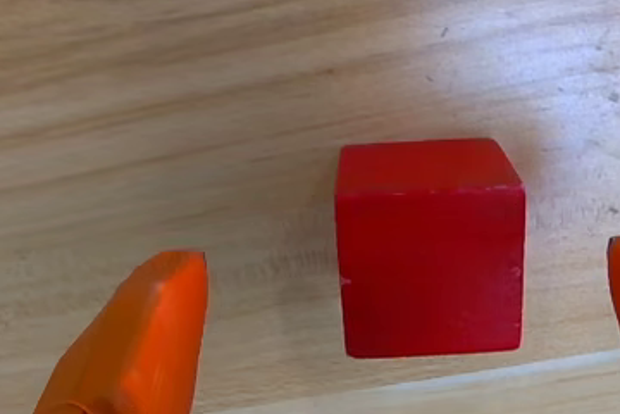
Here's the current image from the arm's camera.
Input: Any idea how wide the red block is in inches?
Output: The red block: about 1.5 inches.
